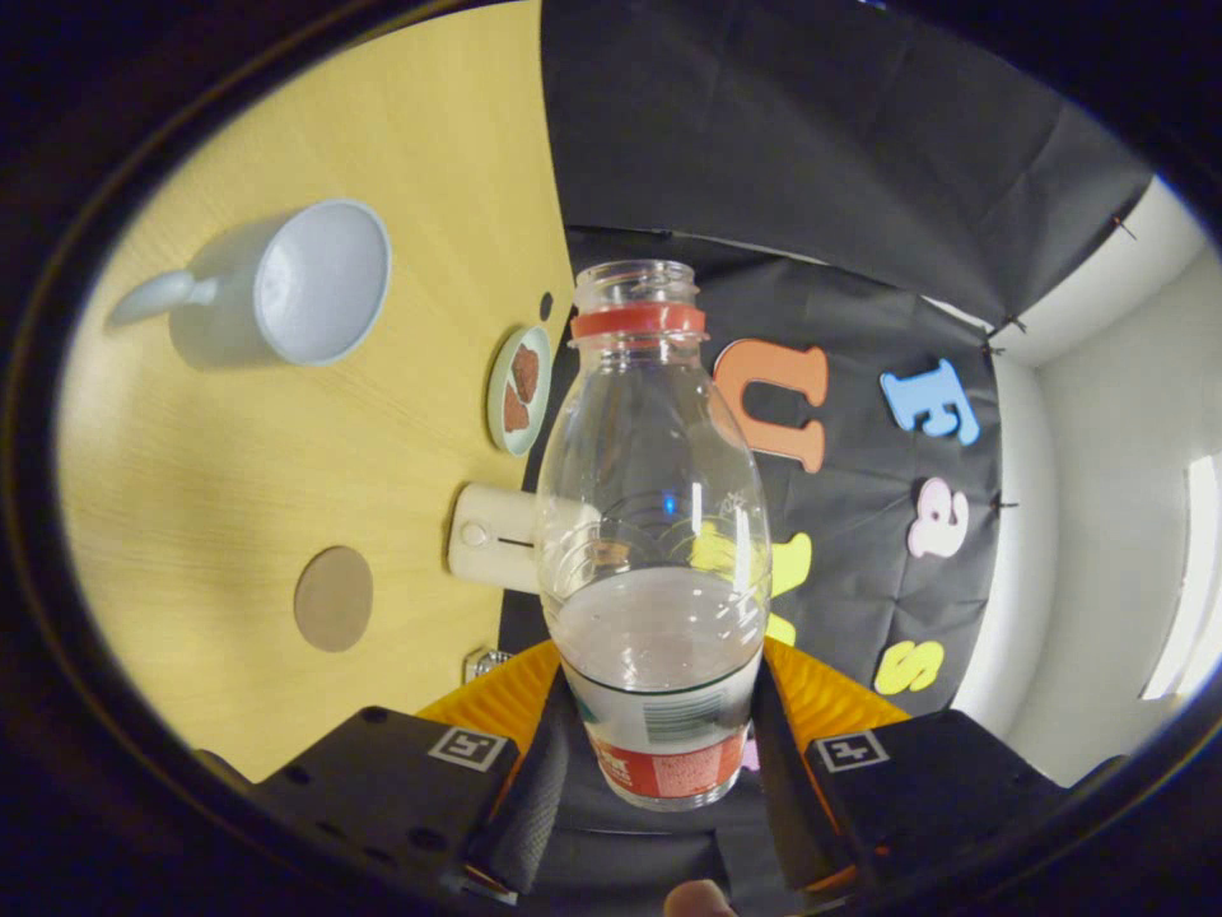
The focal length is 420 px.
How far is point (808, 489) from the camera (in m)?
0.940
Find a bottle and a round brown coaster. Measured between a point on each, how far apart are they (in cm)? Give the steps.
Bottle: pixel (652, 535), depth ≈ 9.2 cm
Round brown coaster: pixel (334, 599), depth ≈ 26.2 cm
Gap across the image ≈ 30.4 cm
Depth gap = 26.2 - 9.2 = 17.0 cm
Total distance = sqrt(gap across the image^2 + depth gap^2) = sqrt(30.4^2 + 17.0^2) = 34.8 cm
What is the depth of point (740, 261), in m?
1.004
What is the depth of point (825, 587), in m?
0.910
